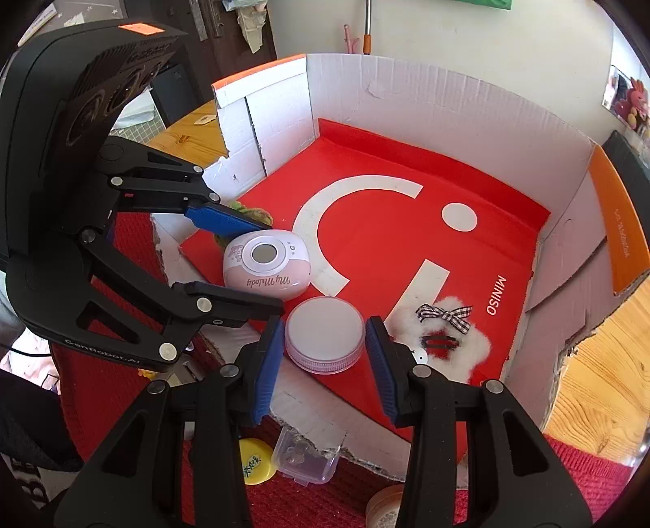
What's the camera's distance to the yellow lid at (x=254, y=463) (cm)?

9.8 centimeters.

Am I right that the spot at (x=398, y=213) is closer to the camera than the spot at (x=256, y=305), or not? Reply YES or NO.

NO.

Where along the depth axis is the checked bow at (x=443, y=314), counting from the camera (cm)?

12.5 centimeters.

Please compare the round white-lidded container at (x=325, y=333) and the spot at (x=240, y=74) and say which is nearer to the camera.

The round white-lidded container at (x=325, y=333).

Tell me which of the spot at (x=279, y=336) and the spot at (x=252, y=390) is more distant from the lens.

The spot at (x=279, y=336).

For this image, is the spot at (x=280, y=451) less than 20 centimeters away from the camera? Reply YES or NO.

YES.

